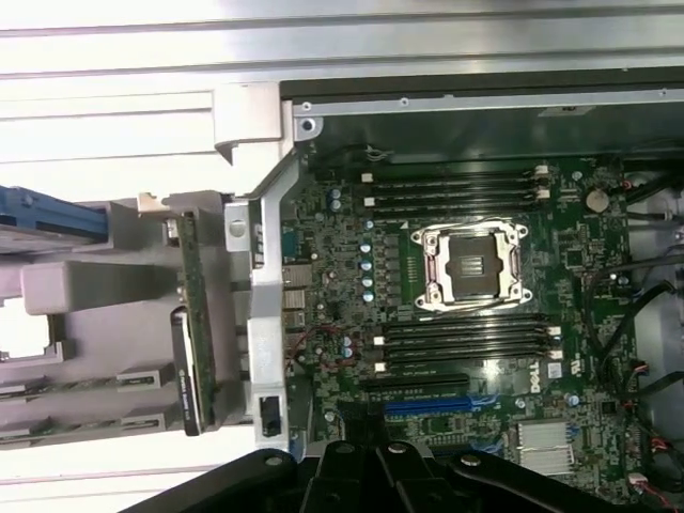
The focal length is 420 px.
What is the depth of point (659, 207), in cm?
38.8
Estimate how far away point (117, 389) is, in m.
0.352
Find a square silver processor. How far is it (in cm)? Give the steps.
Pixel: (471, 257)
Edge pixels: (426, 267), (520, 262)
Apparent span = sqrt((520 - 426)^2 + (267 - 262)^2) = 94 px
Real span ≈ 8.2 cm
Depth = focal length * real span / apparent span = 420 * 8.2 / 94 = 36.6 cm
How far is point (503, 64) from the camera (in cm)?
38.7
